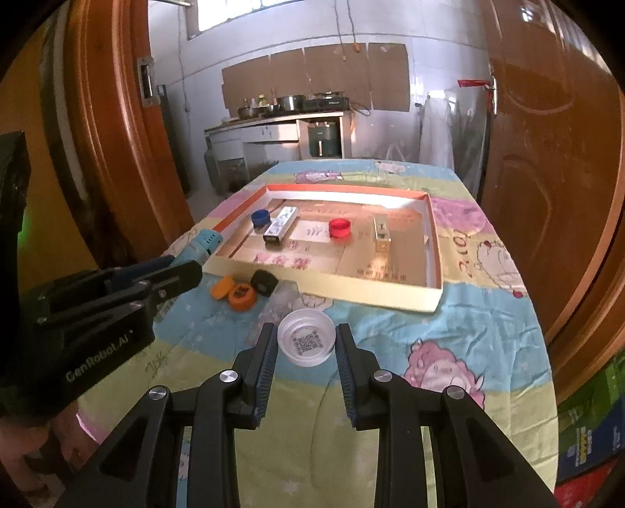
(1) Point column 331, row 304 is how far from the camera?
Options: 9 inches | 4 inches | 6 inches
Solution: 9 inches
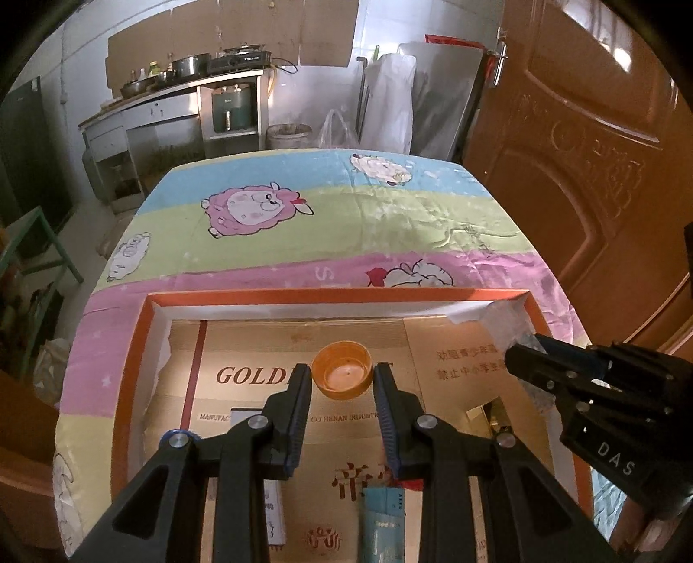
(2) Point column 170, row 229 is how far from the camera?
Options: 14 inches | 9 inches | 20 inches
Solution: 9 inches
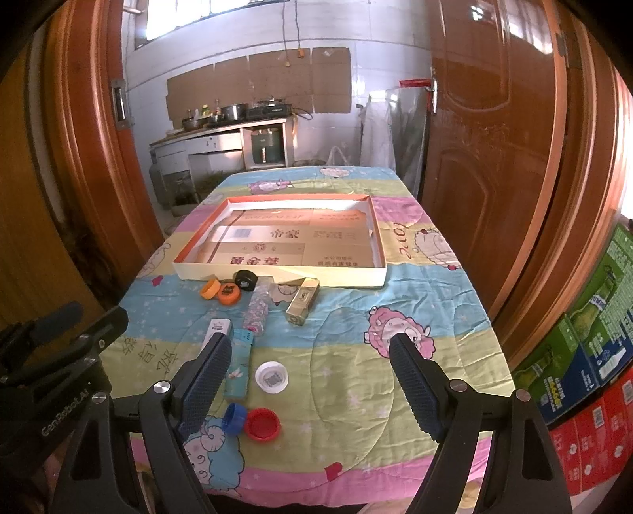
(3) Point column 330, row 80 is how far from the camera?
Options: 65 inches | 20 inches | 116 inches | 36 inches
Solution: 65 inches
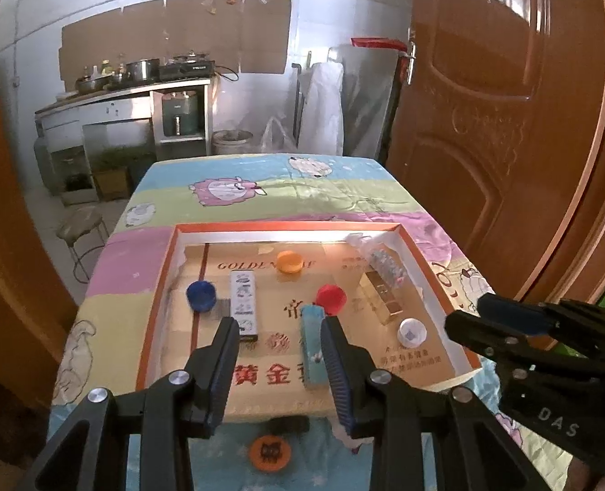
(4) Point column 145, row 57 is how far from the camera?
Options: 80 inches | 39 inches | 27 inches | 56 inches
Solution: 56 inches
